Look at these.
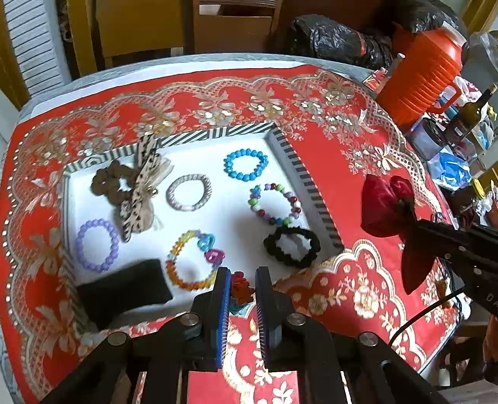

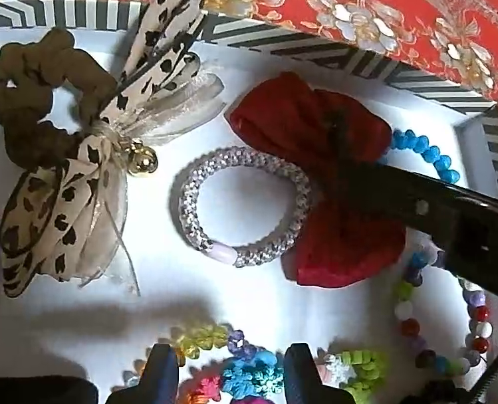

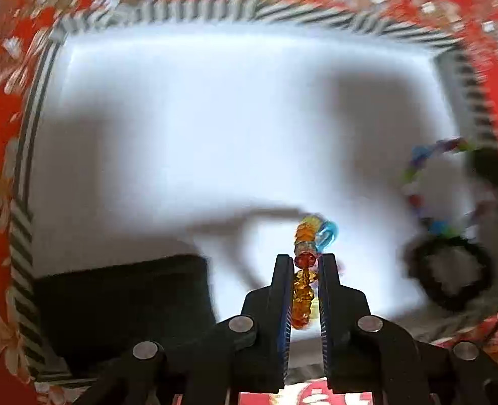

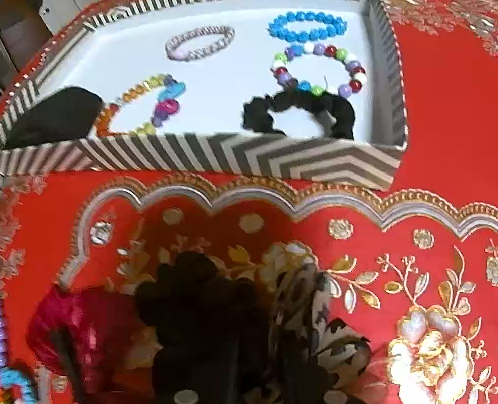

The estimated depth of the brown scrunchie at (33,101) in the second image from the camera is 15.5 cm.
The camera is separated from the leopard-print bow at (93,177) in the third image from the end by 15.0 cm.
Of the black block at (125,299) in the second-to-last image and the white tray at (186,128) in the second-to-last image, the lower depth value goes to the black block.
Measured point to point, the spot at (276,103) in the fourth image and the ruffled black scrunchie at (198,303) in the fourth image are 12.8 cm apart.
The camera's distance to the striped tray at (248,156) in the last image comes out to 15.6 cm.
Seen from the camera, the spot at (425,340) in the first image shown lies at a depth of 27.1 cm.
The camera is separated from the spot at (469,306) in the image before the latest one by 17.8 cm.
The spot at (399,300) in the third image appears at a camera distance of 18.4 cm.
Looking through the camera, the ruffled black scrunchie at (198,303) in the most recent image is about 12.8 cm away.
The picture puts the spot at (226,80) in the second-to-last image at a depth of 20.1 cm.
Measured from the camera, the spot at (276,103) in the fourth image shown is 18.8 cm away.
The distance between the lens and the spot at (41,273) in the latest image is 17.0 cm.
